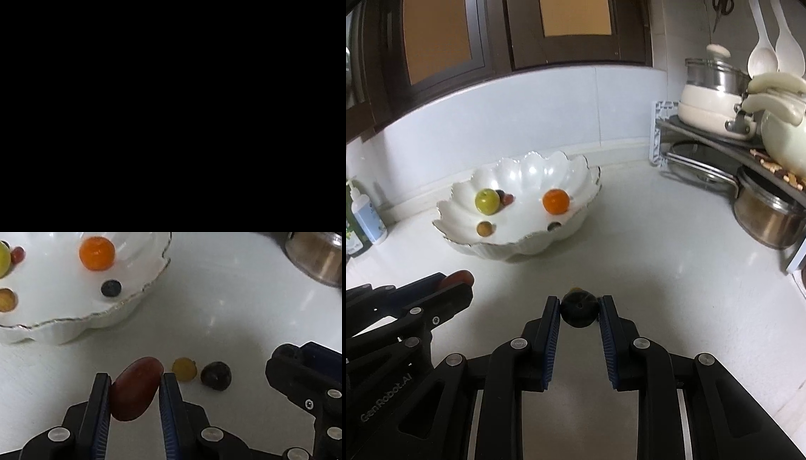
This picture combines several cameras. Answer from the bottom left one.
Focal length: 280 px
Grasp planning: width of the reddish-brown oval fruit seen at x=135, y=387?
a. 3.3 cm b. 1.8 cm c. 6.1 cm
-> b
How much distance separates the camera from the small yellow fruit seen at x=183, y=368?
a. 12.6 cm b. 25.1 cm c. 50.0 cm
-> b
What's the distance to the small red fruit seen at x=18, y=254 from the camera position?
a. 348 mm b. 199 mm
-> a
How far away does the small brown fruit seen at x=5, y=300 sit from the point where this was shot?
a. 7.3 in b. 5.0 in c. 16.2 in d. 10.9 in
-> d
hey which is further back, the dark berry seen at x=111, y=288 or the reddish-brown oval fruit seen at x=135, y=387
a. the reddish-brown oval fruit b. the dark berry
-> b
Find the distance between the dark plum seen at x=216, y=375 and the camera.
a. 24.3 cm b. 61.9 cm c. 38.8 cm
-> a
